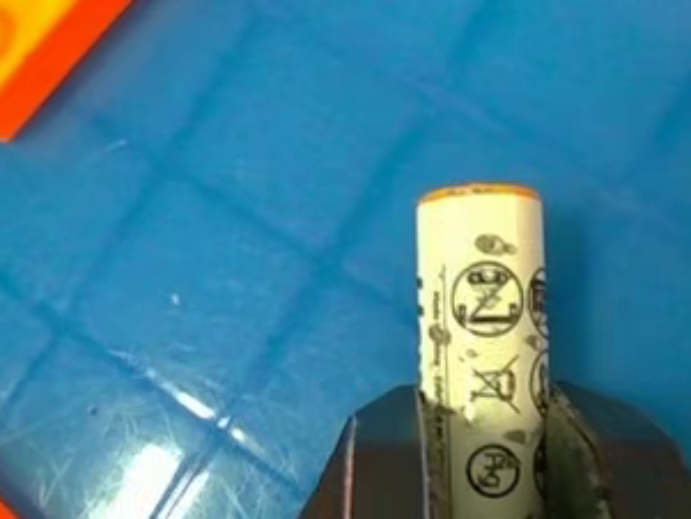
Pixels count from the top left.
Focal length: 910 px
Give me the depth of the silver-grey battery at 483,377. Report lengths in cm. 9.1 centimeters
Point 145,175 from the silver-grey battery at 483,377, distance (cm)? 5.9 centimeters
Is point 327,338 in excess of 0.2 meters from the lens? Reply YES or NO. NO
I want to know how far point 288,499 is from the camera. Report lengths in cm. 11.2 centimeters
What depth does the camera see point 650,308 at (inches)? 4.2 inches
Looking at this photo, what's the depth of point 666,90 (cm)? 11.5 centimeters
